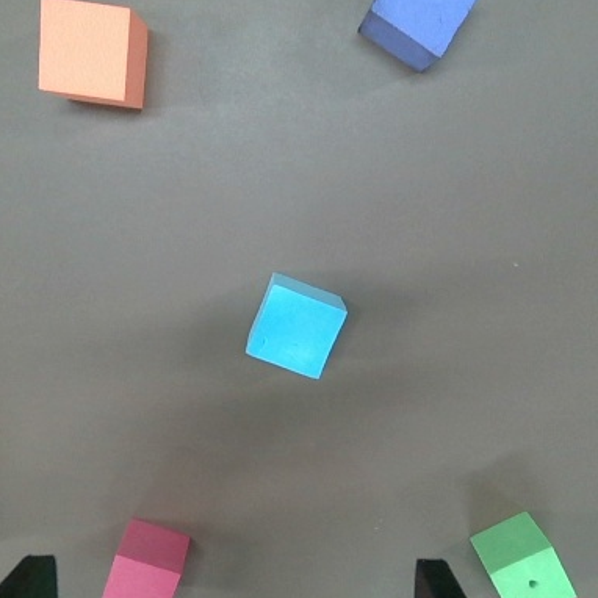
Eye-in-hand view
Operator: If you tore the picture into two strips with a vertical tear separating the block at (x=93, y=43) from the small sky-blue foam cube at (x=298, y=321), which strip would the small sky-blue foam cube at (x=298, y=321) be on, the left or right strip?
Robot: right
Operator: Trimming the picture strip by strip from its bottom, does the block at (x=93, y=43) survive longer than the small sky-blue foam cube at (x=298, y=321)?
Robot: yes
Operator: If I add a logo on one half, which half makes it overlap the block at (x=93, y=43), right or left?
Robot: left
